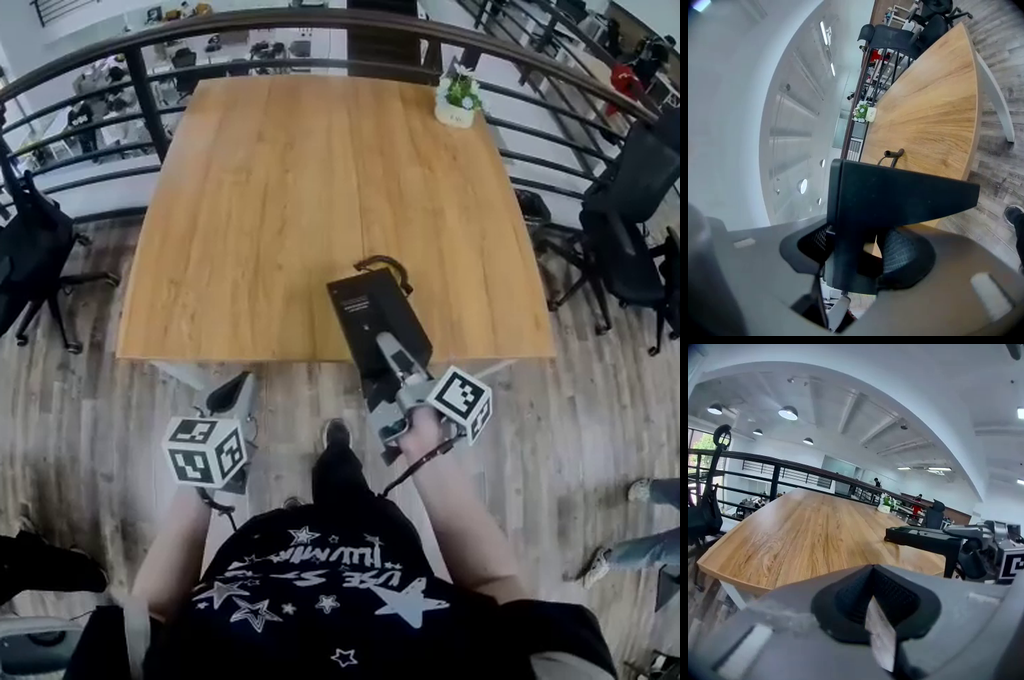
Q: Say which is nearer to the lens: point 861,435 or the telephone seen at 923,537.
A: The telephone seen at 923,537
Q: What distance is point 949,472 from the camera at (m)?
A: 3.81 m
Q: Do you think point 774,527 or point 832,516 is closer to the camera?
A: Point 774,527
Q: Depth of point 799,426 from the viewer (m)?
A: 4.13 m
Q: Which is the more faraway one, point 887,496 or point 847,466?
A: Point 847,466
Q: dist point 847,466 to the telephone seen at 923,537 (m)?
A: 6.24 m
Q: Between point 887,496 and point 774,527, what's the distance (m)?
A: 0.97 m
